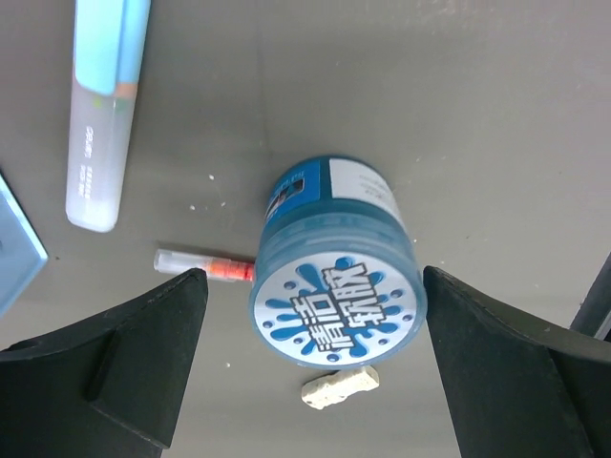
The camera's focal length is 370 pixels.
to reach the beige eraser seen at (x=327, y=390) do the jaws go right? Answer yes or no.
yes
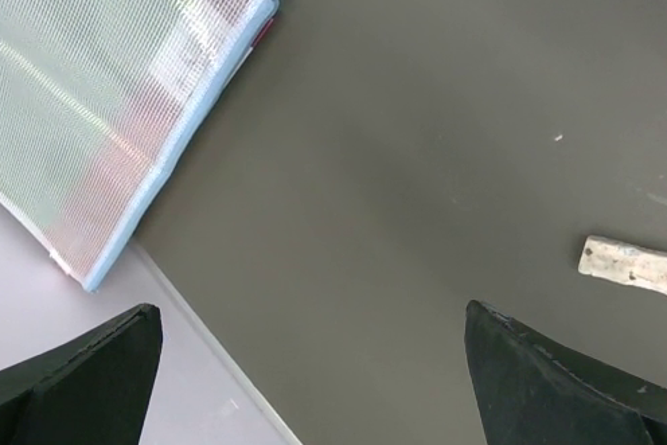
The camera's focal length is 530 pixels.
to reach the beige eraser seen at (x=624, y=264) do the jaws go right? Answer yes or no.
yes
